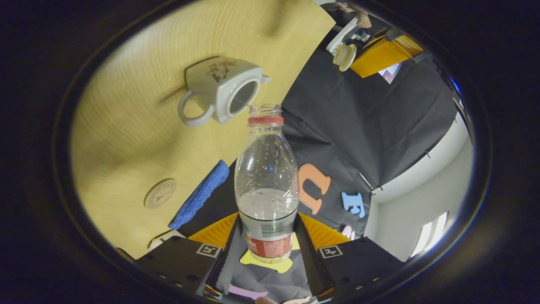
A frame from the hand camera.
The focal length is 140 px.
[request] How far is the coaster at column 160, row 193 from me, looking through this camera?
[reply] 21.8cm.
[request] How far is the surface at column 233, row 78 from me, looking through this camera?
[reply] 10.2cm.
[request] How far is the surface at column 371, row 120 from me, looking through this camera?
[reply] 88.0cm.
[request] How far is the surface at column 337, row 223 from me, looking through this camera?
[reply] 82.3cm.
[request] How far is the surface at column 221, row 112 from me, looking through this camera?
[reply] 12.8cm.
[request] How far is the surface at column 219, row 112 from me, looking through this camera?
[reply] 12.6cm.
